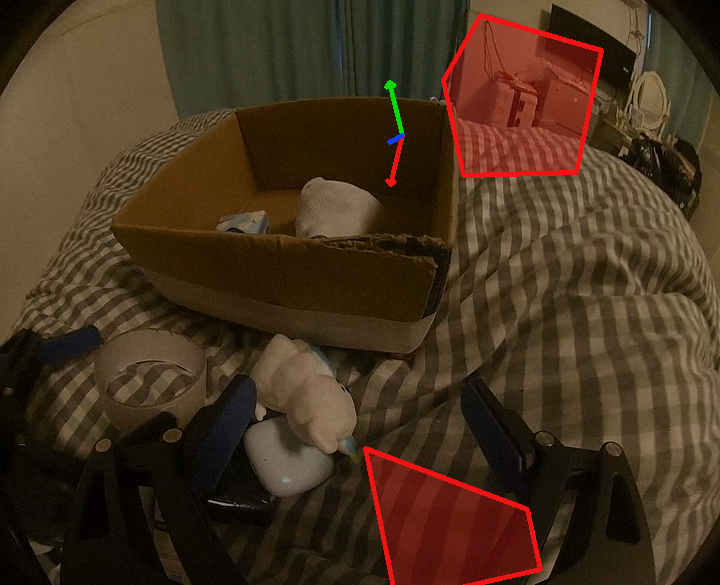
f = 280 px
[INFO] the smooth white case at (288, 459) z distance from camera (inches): 5.4
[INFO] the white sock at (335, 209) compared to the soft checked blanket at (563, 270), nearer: soft checked blanket
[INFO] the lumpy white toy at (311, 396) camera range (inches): 5.3
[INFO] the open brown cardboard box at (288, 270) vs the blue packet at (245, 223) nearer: open brown cardboard box
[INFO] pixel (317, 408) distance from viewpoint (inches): 5.1
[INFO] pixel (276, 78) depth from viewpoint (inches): 43.0
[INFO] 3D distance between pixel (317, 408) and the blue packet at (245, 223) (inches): 7.1
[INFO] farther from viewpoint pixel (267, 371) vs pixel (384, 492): pixel (267, 371)
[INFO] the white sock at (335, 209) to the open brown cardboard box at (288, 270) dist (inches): 3.7
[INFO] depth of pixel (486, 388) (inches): 3.6
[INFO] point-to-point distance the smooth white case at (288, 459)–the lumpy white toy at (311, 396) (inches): 1.8
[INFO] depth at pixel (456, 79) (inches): 56.5
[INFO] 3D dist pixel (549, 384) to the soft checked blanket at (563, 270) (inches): 3.2
